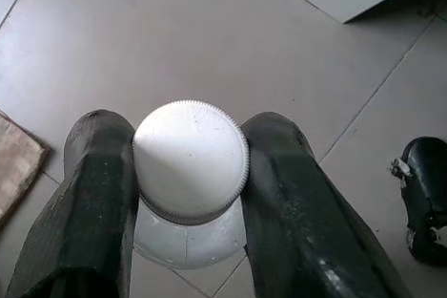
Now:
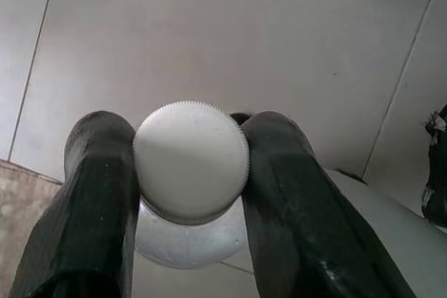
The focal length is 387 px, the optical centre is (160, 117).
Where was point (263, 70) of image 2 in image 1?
[231, 74]
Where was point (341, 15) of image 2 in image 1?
[318, 47]
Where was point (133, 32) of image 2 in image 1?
out of view
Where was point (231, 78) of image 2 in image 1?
[198, 72]
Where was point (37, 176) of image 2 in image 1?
out of view
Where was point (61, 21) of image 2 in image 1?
out of view
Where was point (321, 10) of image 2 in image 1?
[301, 35]
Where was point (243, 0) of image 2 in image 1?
[233, 2]
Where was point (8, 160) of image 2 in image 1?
out of view
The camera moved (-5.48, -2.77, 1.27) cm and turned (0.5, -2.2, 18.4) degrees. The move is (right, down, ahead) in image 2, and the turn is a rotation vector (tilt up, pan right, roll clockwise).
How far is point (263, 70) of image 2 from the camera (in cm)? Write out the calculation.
In image 1: (231, 74)
Lens distortion: small
With the camera's turn undone = (231, 74) rotated by (-0.5, 2.2, -18.4) degrees = (229, 54)
Shift in x = 229 - 263 = -34 px
Pixels from centre = 229 - 160 = 69 px
Depth = (focal length * move right - pixels from centre * move ahead) / shift = (387 * (-5.48) - 69 * 1.27) / (-34) = (-2120.76 - 87.63) / (-34) = -2208.39 / (-34) = 65.0 cm
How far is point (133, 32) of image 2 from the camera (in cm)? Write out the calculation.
In image 1: out of view, so can't triangulate
Depth ~ 66.5 cm
